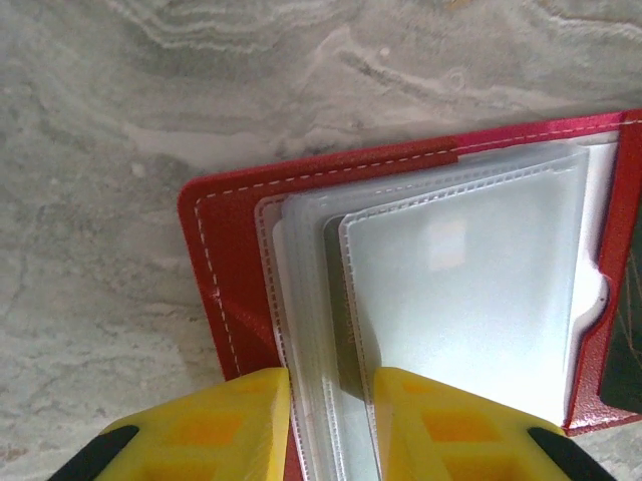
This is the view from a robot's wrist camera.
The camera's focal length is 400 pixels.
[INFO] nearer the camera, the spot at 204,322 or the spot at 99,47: The spot at 99,47
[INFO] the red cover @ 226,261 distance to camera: 3.2 inches
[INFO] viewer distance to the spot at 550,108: 3.6 inches
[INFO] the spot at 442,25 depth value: 3.1 inches
